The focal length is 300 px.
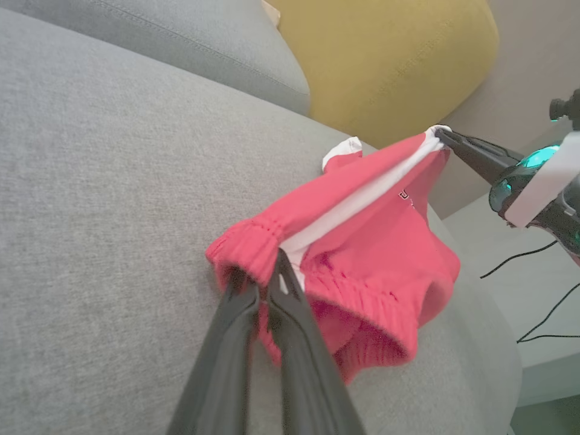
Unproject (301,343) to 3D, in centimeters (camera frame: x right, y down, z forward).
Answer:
(0.3, 2.9, 6.7)

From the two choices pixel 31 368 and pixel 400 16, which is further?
pixel 400 16

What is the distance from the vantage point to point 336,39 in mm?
712

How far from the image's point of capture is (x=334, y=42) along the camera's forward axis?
0.716m

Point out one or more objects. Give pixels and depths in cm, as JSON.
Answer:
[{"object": "yellow cushion", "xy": [388, 54], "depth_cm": 63.5}]

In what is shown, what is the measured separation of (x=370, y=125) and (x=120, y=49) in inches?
23.06

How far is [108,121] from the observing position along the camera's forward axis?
0.170 metres

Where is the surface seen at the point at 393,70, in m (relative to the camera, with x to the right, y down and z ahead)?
(0.212, -0.304, 0.637)

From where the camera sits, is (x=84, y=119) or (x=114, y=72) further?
(x=114, y=72)

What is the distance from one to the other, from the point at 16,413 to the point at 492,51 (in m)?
0.908

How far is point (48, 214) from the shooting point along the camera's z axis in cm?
11.6

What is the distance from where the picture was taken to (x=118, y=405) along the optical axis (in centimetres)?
9.6

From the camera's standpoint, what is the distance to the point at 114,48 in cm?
23.6

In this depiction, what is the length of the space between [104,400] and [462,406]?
0.299 meters

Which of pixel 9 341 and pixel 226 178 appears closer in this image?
pixel 9 341

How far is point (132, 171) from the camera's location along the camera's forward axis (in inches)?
6.23

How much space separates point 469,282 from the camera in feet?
1.570

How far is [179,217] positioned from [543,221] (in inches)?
11.98
